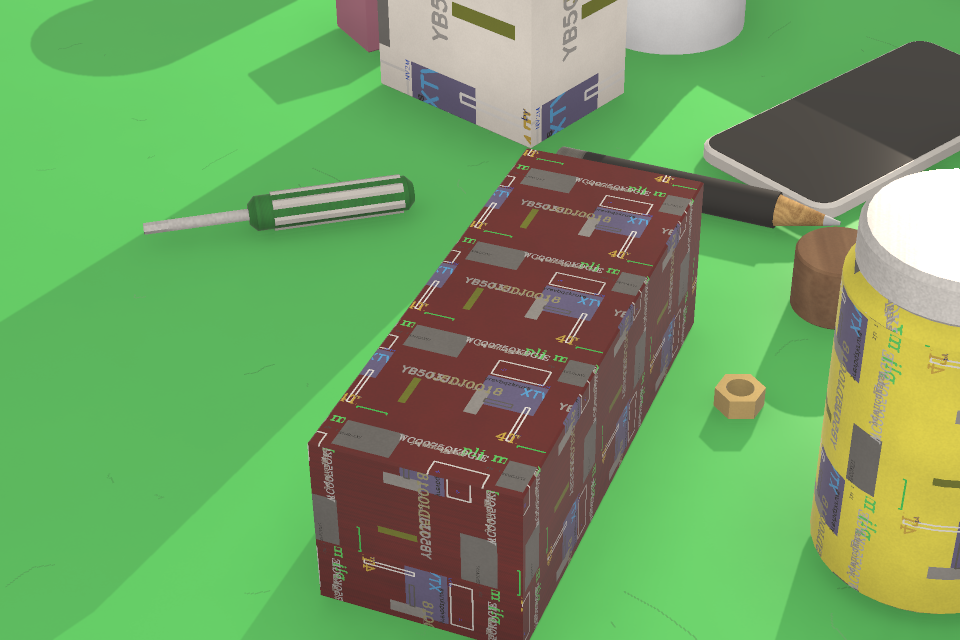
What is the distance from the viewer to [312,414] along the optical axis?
65.6 cm

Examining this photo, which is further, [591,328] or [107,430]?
[107,430]

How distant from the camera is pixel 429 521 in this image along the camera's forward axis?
54.1 centimetres

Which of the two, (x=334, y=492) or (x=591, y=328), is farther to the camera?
(x=591, y=328)

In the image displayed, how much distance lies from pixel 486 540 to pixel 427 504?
0.068ft

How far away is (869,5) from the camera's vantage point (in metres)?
0.921

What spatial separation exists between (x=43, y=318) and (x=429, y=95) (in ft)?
0.735

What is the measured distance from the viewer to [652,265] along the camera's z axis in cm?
61.6

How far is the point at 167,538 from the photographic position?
0.603 m

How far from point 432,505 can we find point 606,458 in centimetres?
9.2

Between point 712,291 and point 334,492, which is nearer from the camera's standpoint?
point 334,492

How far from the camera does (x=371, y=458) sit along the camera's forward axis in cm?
53.6

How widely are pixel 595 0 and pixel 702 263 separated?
143 mm

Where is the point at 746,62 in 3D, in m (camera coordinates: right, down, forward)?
(0.130, -0.125, 0.873)

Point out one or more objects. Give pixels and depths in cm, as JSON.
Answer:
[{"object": "screwdriver", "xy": [309, 206], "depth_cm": 74.9}, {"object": "box", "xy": [507, 398], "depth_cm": 55.7}]

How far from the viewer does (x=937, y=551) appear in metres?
0.547

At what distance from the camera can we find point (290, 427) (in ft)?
2.133

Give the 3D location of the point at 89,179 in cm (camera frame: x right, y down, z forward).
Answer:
(-17.2, -6.2, 79.2)
